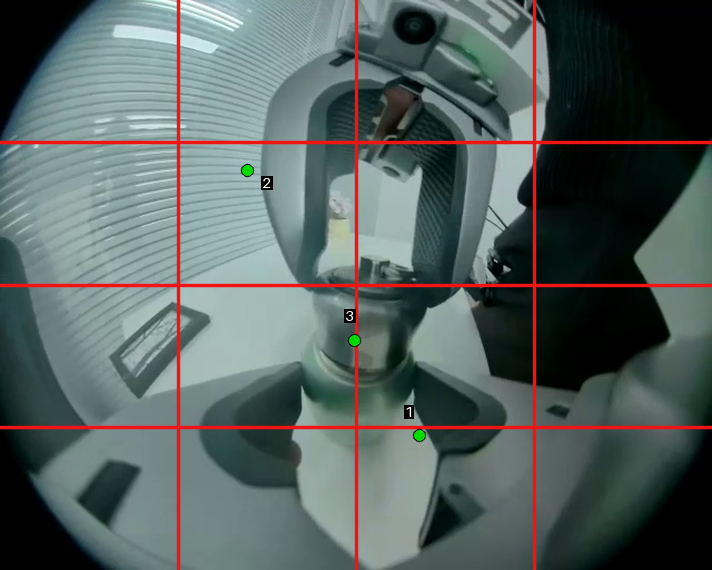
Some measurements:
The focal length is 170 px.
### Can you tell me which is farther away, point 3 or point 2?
point 2

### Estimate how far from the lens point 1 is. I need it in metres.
0.118 metres

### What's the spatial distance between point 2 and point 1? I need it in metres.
0.656 metres

